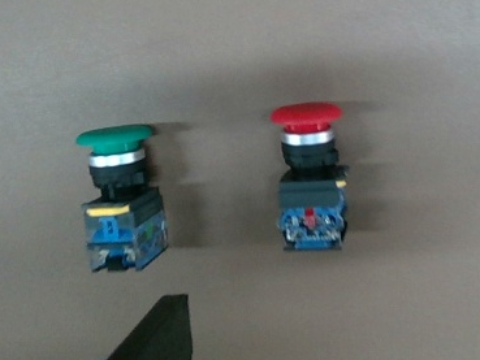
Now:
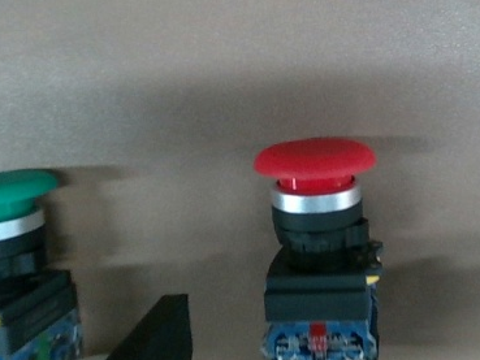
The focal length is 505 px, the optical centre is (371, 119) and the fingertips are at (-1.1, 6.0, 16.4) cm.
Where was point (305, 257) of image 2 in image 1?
[300, 171]
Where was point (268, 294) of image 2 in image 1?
[280, 192]
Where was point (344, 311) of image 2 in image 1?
[324, 201]
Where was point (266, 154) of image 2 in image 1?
[277, 111]
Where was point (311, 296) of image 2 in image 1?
[305, 193]
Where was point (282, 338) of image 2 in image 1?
[289, 218]
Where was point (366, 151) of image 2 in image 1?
[337, 109]
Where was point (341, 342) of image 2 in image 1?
[322, 220]
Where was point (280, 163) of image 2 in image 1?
[285, 116]
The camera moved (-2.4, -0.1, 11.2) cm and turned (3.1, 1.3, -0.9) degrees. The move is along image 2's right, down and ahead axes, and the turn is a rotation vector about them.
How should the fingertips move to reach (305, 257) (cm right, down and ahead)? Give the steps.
In image 1: (300, 171)
Lens distortion: small
Without the rotation = (300, 171) rotated by (-3.1, -1.3, 0.9) degrees = (287, 198)
Parallax in y = 198 - 257 = -59 px
Pixels from centre = 198 - 119 = 79 px
Depth = (focal length * move down - pixels from centre * move ahead) / parallax = (505 * (-0.1) - 79 * 11.2) / (-59) = (-50.5 - 884.8) / (-59) = -935.3 / (-59) = 15.9 cm
Right of the camera = (x - centre x) * depth / focal length = (305 - 371) * 15.9 / 505 = -2.1 cm
Down from the camera = (y - centre y) * depth / focal length = (257 - 119) * 15.9 / 505 = 4.3 cm
Offset = (right, down, depth) - fingertips = (-2.1, 4.3, 15.9) - (-1.1, 6.0, 16.4) = (-1.0, -1.7, -0.5) cm
Would the fingertips close on that exact spot? maybe
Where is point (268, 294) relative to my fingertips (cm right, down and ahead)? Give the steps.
In image 1: (280, 192)
Lens distortion: small
Without the rotation = (280, 192) rotated by (-3.1, -1.3, 0.9) degrees = (266, 219)
Parallax in y = 219 - 294 = -75 px
Pixels from centre = 219 - 119 = 100 px
Depth = (focal length * move down - pixels from centre * move ahead) / parallax = (505 * (-0.1) - 100 * 11.2) / (-75) = (-50.5 - 1120) / (-75) = -1170.5 / (-75) = 15.6 cm
Right of the camera = (x - centre x) * depth / focal length = (268 - 371) * 15.6 / 505 = -3.2 cm
Down from the camera = (y - centre y) * depth / focal length = (294 - 119) * 15.6 / 505 = 5.4 cm
Offset = (right, down, depth) - fingertips = (-3.2, 5.4, 15.6) - (-1.1, 6.0, 16.4) = (-2.1, -0.6, -0.8) cm
Would the fingertips close on that exact spot? maybe
